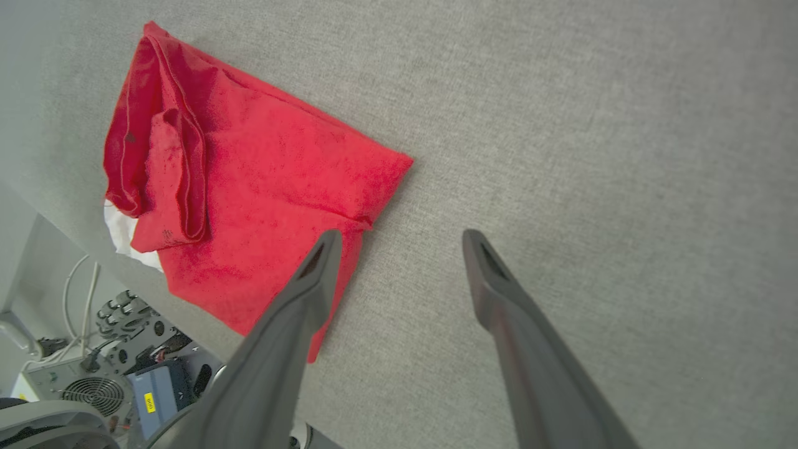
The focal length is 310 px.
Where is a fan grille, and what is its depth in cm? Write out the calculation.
Pixel: (93, 386)
Edge pixels: (71, 383), (122, 403)
Size in pixels = √((122 − 71)² + (403 − 383)²) = 55 px
True size ≈ 11.6 cm
Distance from the camera = focal length × true size ÷ size in pixels = 310 × 11.6 ÷ 55 = 65.4 cm
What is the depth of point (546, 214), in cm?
16.9
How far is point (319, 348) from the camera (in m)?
0.206
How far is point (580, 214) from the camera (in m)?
0.165
